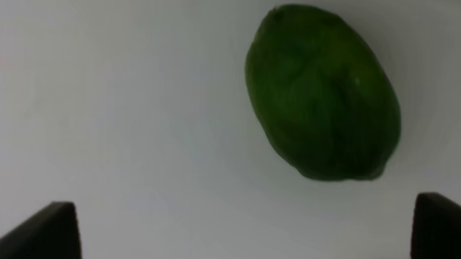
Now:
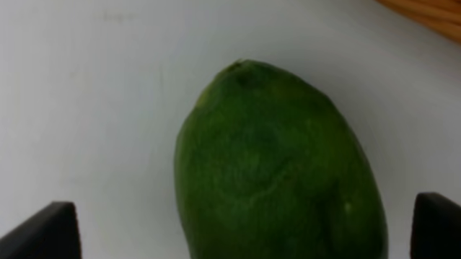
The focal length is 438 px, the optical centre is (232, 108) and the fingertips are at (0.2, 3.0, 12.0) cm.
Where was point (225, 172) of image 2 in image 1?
[274, 74]
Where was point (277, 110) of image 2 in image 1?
[301, 30]
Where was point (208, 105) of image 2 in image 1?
[259, 39]
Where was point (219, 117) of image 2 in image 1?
[265, 43]
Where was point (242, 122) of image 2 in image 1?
[280, 42]
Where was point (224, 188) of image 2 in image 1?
[275, 84]
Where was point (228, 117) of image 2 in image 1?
[270, 42]
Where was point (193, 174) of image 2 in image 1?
[255, 82]
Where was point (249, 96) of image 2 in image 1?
[282, 26]
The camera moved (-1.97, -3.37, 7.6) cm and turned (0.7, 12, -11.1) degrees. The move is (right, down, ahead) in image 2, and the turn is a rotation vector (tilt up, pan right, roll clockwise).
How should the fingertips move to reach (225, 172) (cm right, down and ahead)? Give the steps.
Match in image 1: (274, 74)
Lens distortion: small
Without the rotation = (274, 74) rotated by (-0.7, -12, 11.1) degrees = (188, 79)
Disparity in y = 79 - 172 = -93 px
Pixels from centre = 79 - 108 = -29 px
Depth = (focal length × move down - pixels from centre × move ahead) / disparity = (438 × (-3.37) - (-29) × 7.6) / (-93) = (-1476.06 - (-220.4)) / (-93) = -1255.66 / (-93) = 13.5 cm
Right of the camera = (x - centre x) × depth / focal length = (225 - 232) × 13.5 / 438 = -0.2 cm
Down from the camera = (y - centre y) × depth / focal length = (172 - 108) × 13.5 / 438 = 2.0 cm
From the fingertips = (right, down, depth) - fingertips = (-0.2, 2.0, 13.5) - (0.2, 3.0, 12.0) = (-0.4, -1.0, 1.5) cm
Would the fingertips close on that exact spot? no
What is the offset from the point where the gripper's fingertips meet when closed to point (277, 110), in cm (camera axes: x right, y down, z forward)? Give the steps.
Match in image 1: (301, 30)
Lens distortion: small
Without the rotation = (301, 30) rotated by (-0.7, -12, 11.1) degrees = (222, 42)
Disparity in y = 42 - 110 = -68 px
Pixels from centre = 42 - 108 = -66 px
Depth = (focal length × move down - pixels from centre × move ahead) / disparity = (438 × (-3.37) - (-66) × 7.6) / (-68) = (-1476.06 - (-501.6)) / (-68) = -974.46 / (-68) = 14.3 cm
Right of the camera = (x - centre x) × depth / focal length = (277 - 232) × 14.3 / 438 = 1.5 cm
Down from the camera = (y - centre y) × depth / focal length = (110 - 108) × 14.3 / 438 = 0.1 cm
From the fingertips = (right, down, depth) - fingertips = (1.5, 0.1, 14.3) - (0.2, 3.0, 12.0) = (1.3, -2.9, 2.3) cm
Would the fingertips close on that exact spot? no
